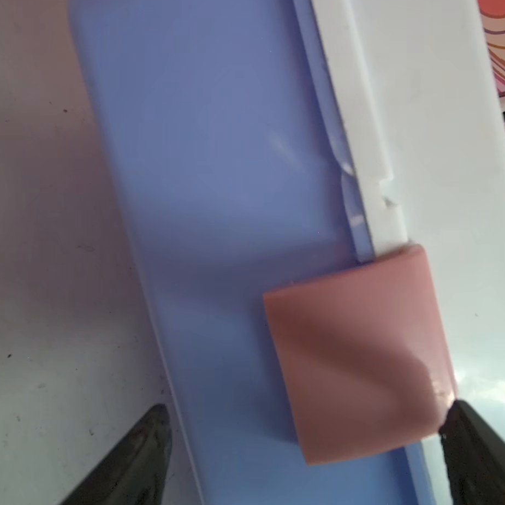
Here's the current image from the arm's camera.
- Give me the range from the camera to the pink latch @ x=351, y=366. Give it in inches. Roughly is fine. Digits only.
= 4
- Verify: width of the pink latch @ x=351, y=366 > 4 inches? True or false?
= False.
